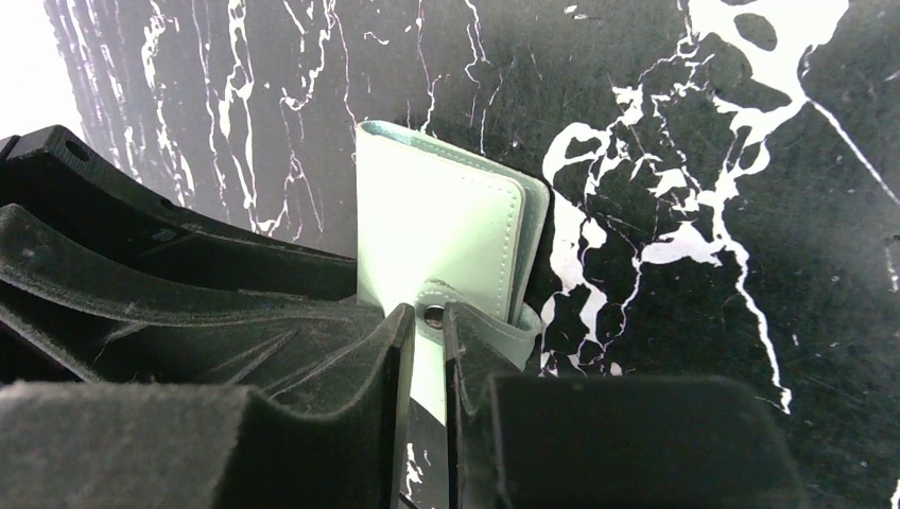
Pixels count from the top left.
I need to know whether the card holder @ (451, 209) is less than 1.7 centimeters from the hand's fingertips. Write 1 for yes and 0 for no.
0
